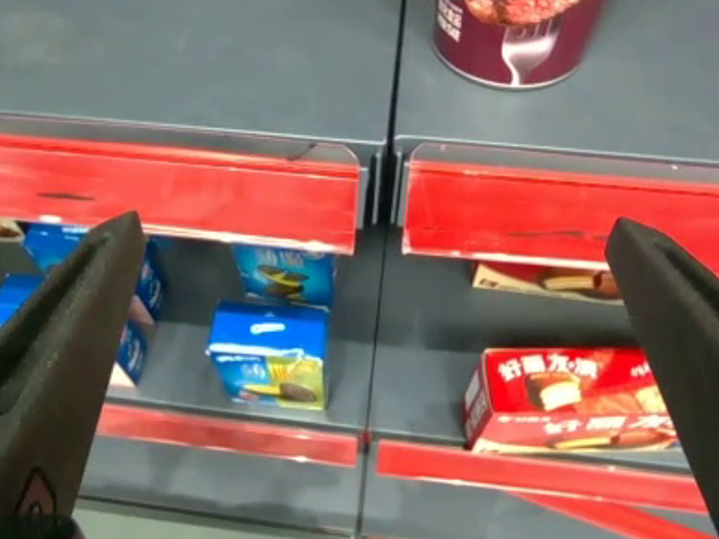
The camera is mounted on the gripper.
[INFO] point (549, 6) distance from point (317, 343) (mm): 339
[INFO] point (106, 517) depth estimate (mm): 937
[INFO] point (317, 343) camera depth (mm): 514
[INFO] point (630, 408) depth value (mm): 525
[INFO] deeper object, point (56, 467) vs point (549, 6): point (549, 6)
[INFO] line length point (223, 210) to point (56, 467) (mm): 195
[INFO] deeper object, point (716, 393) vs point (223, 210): point (223, 210)
